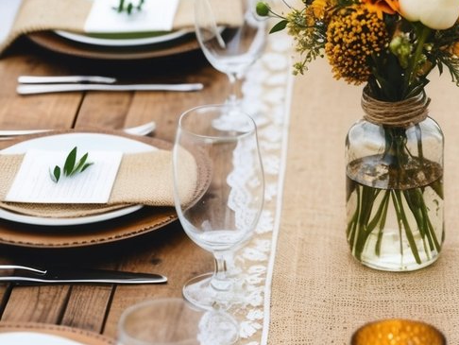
### The glass mason jar vase near x=394, y=185: how wide?
Probably around 0.07 meters.

### I need the length of the glass mason jar vase near x=394, y=185.
I'd put the glass mason jar vase near x=394, y=185 at 0.12 meters.

